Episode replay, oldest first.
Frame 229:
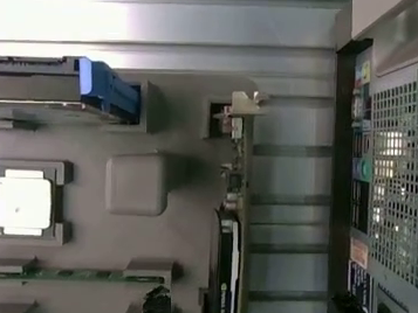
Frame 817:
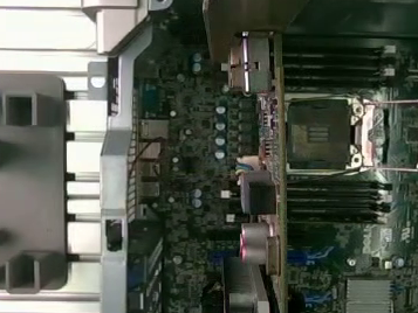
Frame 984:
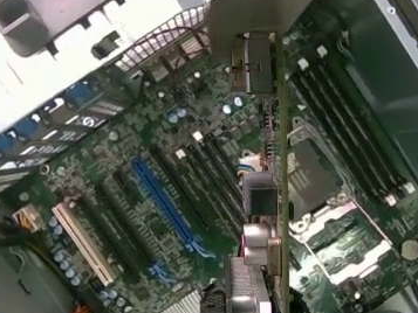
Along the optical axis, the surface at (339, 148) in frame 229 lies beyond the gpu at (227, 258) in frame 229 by 6.2cm.
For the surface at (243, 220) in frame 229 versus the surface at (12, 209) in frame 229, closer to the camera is the surface at (243, 220) in frame 229.
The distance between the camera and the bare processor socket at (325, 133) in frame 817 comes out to 42.5cm.
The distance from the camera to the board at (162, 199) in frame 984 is 42.0cm.
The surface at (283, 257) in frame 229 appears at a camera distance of 37.3cm.
